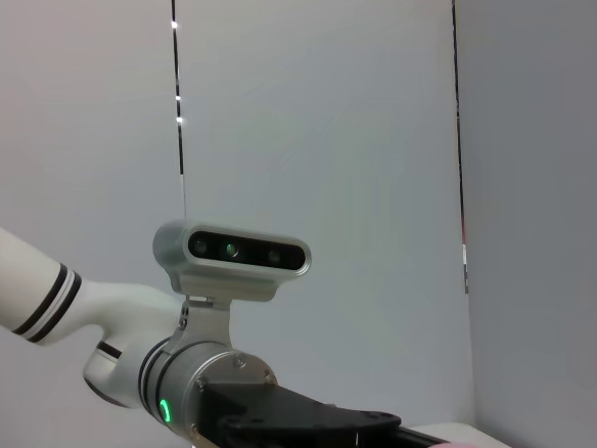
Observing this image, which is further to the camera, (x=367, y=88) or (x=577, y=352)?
(x=367, y=88)

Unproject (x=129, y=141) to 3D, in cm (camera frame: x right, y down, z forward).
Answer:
(-21.7, -10.6, 80.4)

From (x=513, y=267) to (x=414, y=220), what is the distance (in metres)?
0.161

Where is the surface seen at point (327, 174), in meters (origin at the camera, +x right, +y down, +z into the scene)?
(0.041, -0.069, 0.861)

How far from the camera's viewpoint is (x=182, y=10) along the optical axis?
0.821 metres

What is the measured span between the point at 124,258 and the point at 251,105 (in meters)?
0.262

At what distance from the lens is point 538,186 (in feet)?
2.386

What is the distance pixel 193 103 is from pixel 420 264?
38.8 cm

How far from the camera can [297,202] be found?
2.796 feet

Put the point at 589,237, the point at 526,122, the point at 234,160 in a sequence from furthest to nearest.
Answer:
the point at 234,160
the point at 526,122
the point at 589,237

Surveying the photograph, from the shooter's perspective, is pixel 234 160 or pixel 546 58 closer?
pixel 546 58

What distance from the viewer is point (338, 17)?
0.869m

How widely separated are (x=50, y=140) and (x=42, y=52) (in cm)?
10.9

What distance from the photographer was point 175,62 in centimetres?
81.7

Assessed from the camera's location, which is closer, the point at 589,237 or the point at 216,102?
the point at 589,237

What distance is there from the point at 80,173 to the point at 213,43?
0.793ft

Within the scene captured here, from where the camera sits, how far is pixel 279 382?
2.780 feet

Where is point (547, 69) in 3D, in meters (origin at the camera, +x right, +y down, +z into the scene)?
(0.281, -0.175, 0.701)

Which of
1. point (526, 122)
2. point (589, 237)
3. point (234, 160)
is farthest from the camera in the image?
point (234, 160)

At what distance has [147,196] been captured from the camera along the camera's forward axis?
809 millimetres

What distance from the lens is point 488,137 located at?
829 millimetres

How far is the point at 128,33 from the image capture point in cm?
80.4

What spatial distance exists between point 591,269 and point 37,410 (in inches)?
26.30
